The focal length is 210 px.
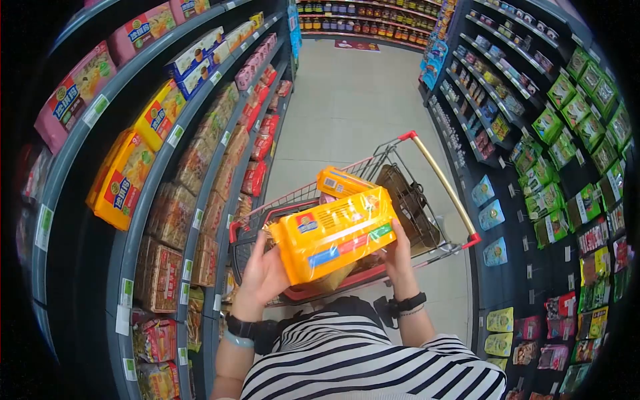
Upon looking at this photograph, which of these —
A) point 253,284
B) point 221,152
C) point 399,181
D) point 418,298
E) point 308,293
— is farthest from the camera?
point 221,152

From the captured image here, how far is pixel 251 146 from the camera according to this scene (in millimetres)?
1144

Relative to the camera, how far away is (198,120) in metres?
0.817

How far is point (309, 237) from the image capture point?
1.152ft

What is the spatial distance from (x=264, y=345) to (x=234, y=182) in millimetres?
912

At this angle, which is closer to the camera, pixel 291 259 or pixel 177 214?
pixel 291 259

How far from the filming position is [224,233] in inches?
35.87

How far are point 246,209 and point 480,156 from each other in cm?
165.5

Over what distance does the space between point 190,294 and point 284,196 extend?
63.7 cm

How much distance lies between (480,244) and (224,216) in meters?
1.654

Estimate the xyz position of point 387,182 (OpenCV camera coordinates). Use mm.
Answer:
(234, -68, 771)

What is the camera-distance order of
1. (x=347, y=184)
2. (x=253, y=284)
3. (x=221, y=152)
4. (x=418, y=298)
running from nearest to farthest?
(x=253, y=284) < (x=418, y=298) < (x=347, y=184) < (x=221, y=152)

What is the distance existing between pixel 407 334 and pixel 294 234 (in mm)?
317

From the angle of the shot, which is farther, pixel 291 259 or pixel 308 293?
pixel 308 293

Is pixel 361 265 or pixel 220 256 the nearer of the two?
pixel 361 265

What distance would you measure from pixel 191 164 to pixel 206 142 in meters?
0.123

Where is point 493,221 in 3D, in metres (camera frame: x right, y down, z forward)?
(1.151, 0.147, 1.073)

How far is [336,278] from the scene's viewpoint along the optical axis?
21.50 inches

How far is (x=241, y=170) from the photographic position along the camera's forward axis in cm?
106.6

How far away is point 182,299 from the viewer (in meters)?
0.525

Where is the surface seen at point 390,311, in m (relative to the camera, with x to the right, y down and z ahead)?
(0.129, 0.228, 0.363)

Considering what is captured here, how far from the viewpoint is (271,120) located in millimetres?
1484

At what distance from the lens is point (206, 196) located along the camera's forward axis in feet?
2.387
